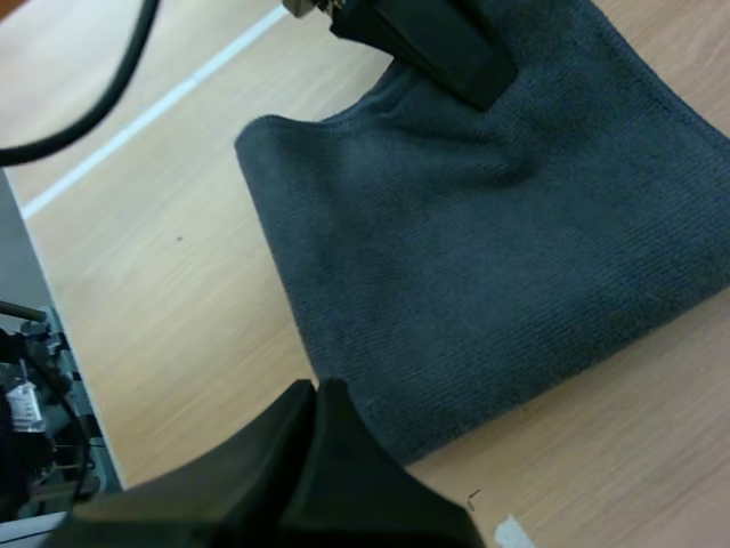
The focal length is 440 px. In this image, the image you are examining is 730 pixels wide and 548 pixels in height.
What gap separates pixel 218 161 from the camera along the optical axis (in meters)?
0.282

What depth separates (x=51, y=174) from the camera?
1.047 feet

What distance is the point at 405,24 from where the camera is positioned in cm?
17.9

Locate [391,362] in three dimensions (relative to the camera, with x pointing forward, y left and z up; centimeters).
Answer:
(19.0, -0.9, -3.6)

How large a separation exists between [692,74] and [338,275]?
0.206 metres

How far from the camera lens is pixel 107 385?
0.250 m

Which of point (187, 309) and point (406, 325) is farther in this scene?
point (187, 309)

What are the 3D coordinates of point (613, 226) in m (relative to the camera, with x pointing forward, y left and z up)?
(0.185, -0.102, 0.021)

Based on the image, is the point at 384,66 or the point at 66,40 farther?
the point at 66,40

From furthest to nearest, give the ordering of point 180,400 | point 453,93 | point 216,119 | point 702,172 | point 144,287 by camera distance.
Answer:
point 216,119, point 144,287, point 180,400, point 453,93, point 702,172

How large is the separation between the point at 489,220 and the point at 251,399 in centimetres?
14.7

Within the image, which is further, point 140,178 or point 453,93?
point 140,178

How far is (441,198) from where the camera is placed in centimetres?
21.2

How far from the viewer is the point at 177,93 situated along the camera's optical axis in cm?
31.2

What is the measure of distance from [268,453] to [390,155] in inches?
6.85

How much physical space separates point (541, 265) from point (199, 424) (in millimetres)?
186

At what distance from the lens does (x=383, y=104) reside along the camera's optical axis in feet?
0.742

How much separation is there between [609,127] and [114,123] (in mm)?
321

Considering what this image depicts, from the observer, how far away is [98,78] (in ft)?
1.118

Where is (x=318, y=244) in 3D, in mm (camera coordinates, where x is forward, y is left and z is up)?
(209, 24, 15)

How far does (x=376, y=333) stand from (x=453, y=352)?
0.112 ft

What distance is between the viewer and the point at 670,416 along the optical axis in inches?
7.03

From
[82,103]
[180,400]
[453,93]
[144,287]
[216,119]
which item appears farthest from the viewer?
[82,103]
